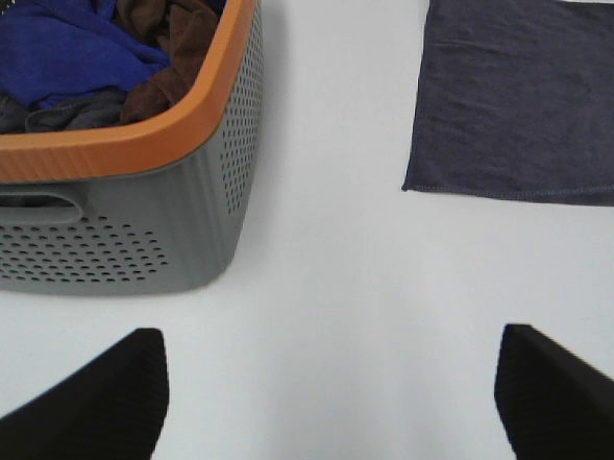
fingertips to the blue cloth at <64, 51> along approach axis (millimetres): 367
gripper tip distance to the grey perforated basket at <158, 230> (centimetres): 21.9
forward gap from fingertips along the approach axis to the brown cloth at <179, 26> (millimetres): 388
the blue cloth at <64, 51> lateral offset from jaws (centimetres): left: 22.2
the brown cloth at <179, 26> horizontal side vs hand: left
